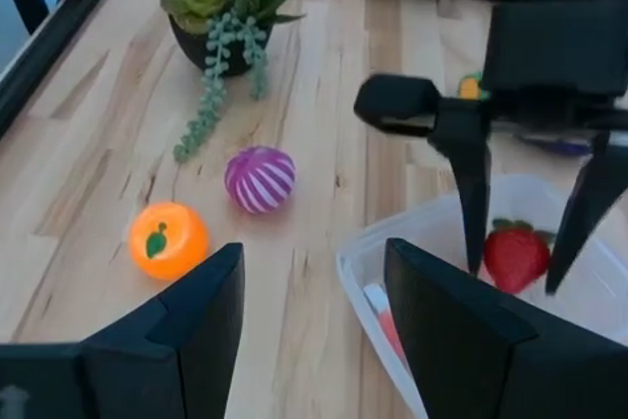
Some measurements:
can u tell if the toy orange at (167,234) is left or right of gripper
Left.
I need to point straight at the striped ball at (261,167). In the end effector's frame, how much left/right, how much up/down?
Left by 0.019 m, then down by 0.040 m.
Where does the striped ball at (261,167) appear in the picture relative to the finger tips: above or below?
Above.
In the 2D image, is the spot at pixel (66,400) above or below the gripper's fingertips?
Below.
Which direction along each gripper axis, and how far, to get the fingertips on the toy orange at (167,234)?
Left by 0.080 m, then down by 0.071 m, then forward by 0.157 m.
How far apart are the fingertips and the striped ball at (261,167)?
0.210 m.
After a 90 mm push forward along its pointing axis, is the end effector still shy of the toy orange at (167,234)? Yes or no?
Yes.
